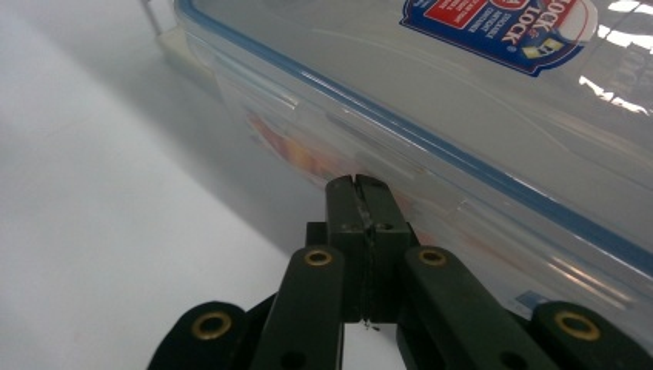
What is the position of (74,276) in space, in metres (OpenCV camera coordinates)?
(-0.113, 0.042, 0.150)

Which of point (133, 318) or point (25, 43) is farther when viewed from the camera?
point (25, 43)

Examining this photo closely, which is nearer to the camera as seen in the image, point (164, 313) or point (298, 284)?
point (298, 284)

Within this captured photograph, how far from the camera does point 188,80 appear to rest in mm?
218

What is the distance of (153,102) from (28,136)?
7.2 centimetres

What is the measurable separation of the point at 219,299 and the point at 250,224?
0.122 ft

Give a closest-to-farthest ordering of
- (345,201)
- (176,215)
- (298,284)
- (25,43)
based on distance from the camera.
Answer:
(298,284), (345,201), (176,215), (25,43)

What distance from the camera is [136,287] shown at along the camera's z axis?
0.483ft

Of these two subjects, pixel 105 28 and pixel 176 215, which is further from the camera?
pixel 105 28

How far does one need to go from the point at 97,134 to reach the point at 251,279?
132 mm

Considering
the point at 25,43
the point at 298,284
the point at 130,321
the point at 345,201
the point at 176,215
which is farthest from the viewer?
the point at 25,43

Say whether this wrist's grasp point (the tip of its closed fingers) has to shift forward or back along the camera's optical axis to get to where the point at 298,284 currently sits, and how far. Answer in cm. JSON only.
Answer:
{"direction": "back", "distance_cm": 4.9}

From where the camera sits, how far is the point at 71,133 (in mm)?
196

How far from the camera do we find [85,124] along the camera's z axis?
200 millimetres

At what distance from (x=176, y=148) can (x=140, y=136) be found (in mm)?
25

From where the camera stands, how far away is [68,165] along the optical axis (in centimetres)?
18.3

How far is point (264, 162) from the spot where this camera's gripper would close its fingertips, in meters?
0.084

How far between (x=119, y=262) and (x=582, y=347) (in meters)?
0.169

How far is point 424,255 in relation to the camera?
7.2 cm

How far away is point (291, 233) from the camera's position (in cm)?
16.0

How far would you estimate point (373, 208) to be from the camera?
0.084 m

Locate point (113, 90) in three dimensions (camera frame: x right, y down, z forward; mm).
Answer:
(-138, -61, 215)

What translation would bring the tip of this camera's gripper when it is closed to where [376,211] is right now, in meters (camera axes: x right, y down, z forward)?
(0.004, 0.000, -0.030)

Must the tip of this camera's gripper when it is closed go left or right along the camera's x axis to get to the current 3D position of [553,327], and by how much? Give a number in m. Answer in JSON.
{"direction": "right", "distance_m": 0.028}

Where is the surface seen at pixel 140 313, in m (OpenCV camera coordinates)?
(-0.079, 0.055, 0.141)

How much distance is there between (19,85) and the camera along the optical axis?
0.218 m

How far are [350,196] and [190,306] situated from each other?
0.096 metres
